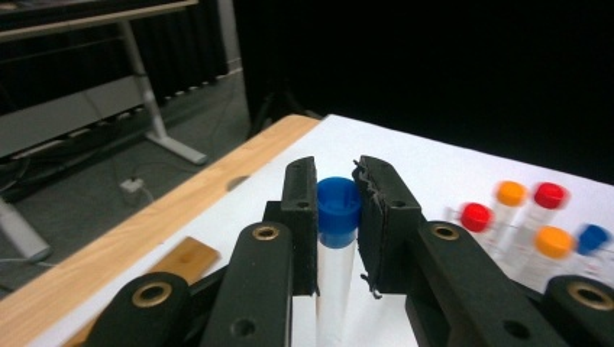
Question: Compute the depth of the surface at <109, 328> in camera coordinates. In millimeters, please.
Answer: 49

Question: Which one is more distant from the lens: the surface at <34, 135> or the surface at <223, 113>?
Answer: surface at <223, 113>

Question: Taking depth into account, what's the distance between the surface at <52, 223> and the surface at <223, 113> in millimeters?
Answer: 1099

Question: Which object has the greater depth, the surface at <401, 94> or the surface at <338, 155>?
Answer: surface at <401, 94>

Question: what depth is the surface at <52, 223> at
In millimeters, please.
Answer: 1280

